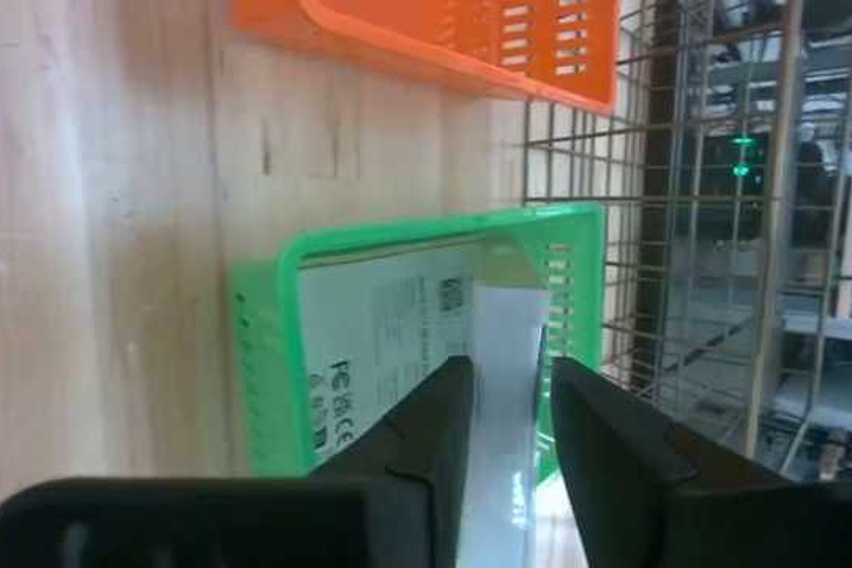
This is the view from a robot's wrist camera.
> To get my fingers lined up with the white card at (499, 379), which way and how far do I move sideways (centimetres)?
0.3 cm left
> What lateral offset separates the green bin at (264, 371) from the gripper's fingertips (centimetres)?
6.4 cm left
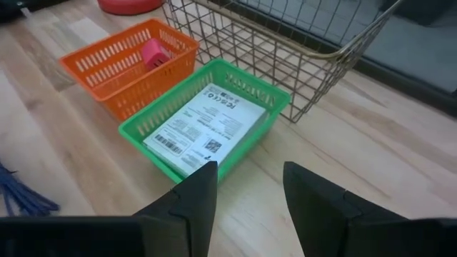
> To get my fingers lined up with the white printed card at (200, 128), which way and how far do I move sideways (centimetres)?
4.3 cm left
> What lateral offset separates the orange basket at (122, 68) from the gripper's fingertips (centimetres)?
17.9 cm left
